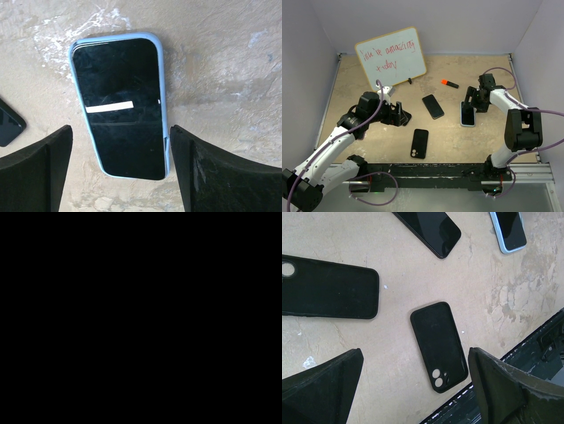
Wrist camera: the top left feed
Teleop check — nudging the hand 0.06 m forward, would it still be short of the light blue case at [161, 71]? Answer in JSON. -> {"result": false}
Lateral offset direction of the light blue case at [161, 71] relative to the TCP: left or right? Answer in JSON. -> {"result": "right"}
